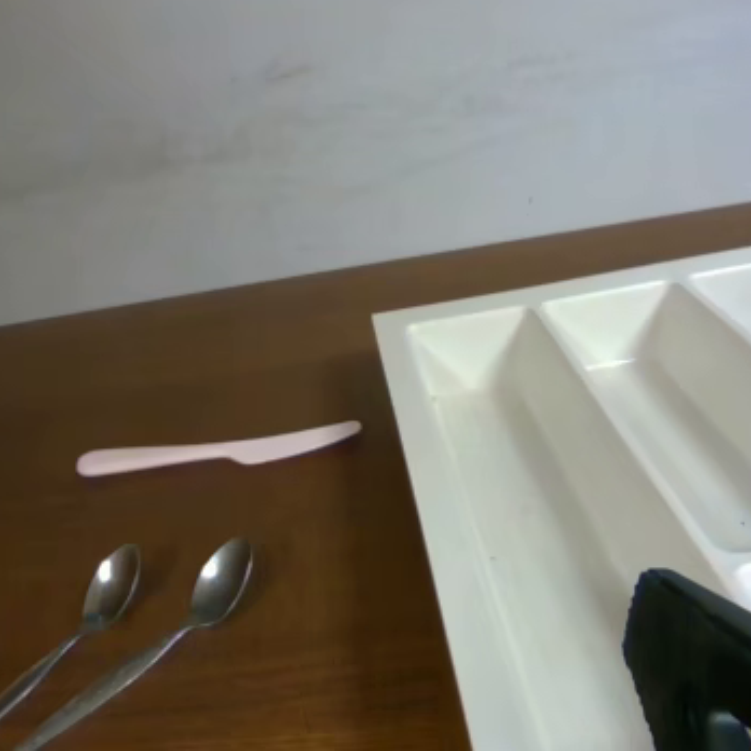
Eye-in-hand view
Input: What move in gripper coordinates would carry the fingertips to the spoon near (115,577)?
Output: 3.5 in left, then 6.5 in down, then 7.2 in forward
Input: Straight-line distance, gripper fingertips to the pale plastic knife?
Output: roughly 14.2 in
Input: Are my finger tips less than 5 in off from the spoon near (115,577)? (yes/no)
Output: no
